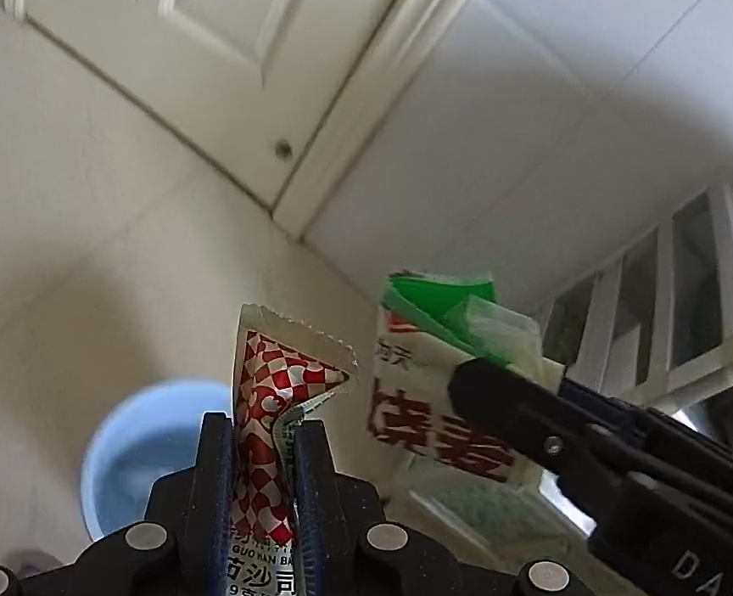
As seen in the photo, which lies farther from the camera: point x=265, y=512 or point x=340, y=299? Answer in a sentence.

The more distant is point x=340, y=299.

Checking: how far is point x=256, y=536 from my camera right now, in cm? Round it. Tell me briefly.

Roughly 10 cm.

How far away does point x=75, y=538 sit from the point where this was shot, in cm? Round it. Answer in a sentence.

I'd estimate 58 cm.

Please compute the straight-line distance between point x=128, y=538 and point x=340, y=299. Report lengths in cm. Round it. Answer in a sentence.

It's about 88 cm.

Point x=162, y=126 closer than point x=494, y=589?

No

